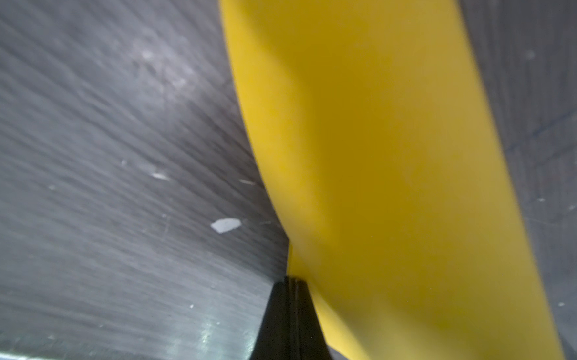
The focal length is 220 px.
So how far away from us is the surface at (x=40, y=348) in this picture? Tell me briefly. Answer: Along the camera's viewing axis, the surface at (x=40, y=348) is 0.110 meters out.
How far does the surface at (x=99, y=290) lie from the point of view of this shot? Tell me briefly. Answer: The depth of the surface at (x=99, y=290) is 0.086 meters.
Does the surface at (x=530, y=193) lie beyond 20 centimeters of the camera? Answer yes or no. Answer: no
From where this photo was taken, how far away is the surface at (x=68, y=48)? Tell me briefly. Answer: Measured from the camera, the surface at (x=68, y=48) is 0.039 meters away.
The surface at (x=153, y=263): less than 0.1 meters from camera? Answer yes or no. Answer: yes
